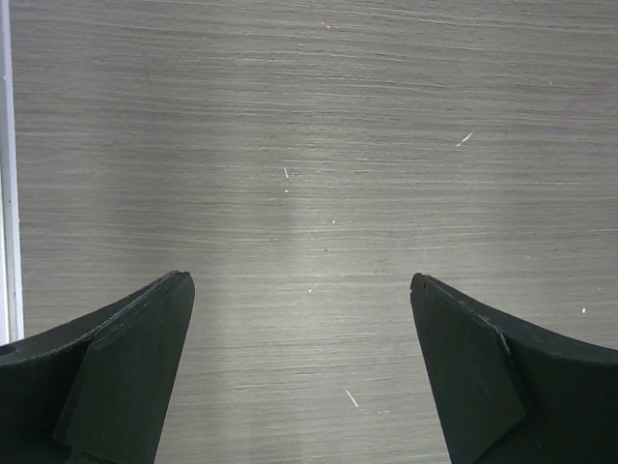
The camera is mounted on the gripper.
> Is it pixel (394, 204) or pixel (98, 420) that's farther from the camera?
pixel (394, 204)
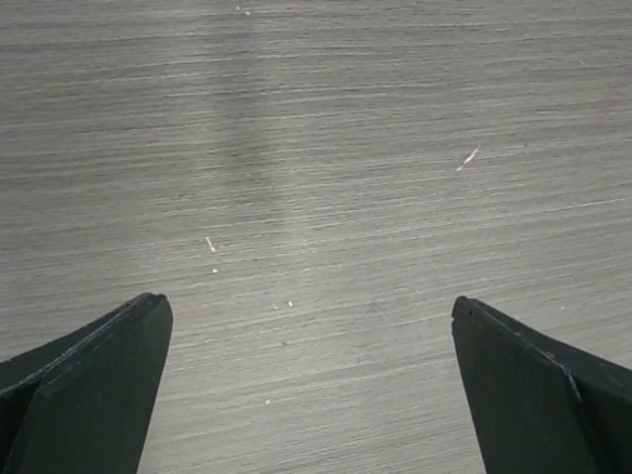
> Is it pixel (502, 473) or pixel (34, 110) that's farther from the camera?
pixel (34, 110)
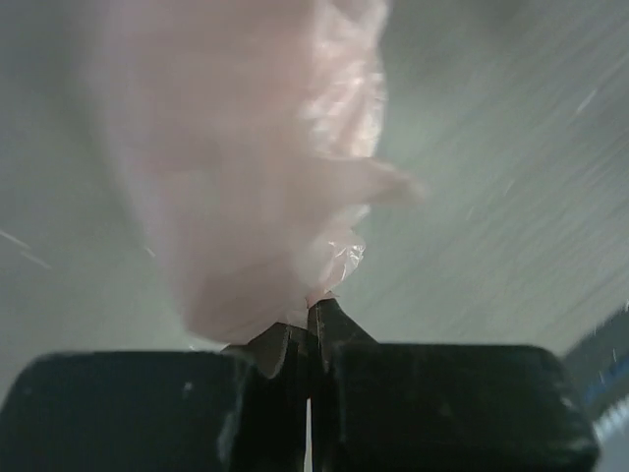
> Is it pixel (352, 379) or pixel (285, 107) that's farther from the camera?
pixel (285, 107)
